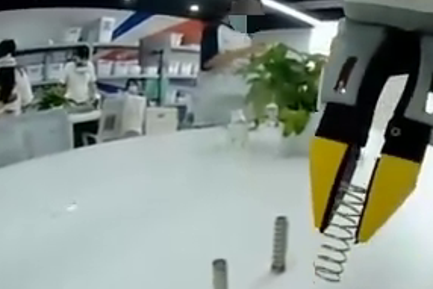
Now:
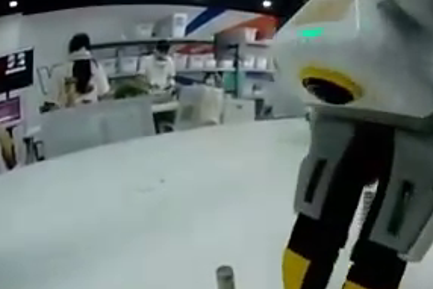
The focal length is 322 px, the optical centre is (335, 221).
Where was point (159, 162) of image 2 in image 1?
[74, 179]
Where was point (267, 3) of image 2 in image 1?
[194, 8]
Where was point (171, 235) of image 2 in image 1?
[80, 265]
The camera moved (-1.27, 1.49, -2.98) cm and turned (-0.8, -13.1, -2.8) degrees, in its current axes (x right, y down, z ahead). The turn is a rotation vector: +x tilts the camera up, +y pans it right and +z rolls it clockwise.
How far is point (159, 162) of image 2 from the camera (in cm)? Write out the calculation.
Match in image 1: (74, 179)
Lens distortion: too large to triangulate
Estimated depth ≈ 66.1 cm
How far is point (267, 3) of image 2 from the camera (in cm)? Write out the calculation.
Match in image 1: (194, 8)
Lens distortion: too large to triangulate
Estimated depth ≈ 421.5 cm
